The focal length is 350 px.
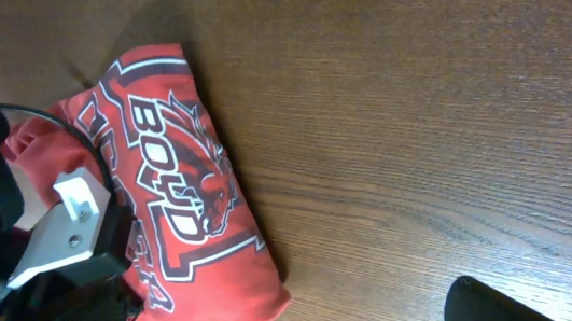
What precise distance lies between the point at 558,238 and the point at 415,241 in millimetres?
78

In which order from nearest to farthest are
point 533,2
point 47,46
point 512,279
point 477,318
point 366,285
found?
point 477,318 → point 533,2 → point 512,279 → point 366,285 → point 47,46

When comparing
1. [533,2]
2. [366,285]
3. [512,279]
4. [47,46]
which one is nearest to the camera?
[533,2]

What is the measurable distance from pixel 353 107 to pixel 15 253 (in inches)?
9.66

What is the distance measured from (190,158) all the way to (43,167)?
135 millimetres

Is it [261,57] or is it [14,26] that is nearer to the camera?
[261,57]

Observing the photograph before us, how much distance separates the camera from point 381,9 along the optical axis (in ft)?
0.686

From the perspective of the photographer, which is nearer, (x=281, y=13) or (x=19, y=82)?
(x=281, y=13)

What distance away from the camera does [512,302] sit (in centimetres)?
7.4

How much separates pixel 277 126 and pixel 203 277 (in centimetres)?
11.5

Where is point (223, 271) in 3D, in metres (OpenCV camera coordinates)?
(-0.042, 0.075, 0.233)

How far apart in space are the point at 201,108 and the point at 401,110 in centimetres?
13.3

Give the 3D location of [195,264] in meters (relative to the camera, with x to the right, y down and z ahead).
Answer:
(-0.061, 0.070, 0.234)

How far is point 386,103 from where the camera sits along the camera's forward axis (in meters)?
0.218

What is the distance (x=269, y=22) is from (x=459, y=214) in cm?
17.4

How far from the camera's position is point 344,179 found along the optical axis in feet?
0.778

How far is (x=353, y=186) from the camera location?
236 millimetres

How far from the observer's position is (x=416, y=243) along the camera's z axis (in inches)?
8.97

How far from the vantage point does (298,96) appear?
23.8cm

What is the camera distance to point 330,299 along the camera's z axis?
258 mm

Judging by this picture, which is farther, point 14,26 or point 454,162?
point 14,26

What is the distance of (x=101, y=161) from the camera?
0.837ft

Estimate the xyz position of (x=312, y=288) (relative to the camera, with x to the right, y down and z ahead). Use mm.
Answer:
(20, 96, 262)
